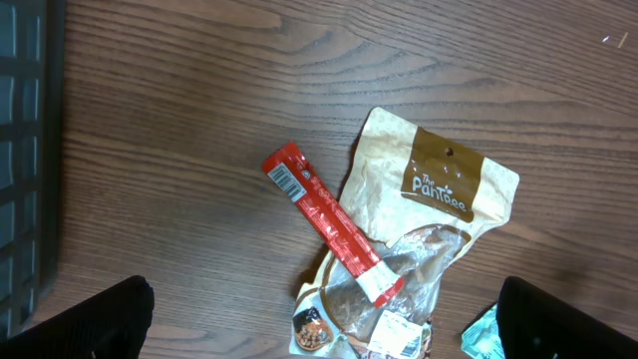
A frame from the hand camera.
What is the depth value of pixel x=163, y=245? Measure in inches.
About 11.1 in
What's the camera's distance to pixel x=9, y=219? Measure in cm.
About 19.3 cm
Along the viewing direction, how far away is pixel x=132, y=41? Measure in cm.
About 24.1 cm
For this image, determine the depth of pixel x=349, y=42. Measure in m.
About 0.259 m
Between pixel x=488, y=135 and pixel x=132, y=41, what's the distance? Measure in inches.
About 12.0 in
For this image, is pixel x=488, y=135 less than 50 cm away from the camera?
Yes
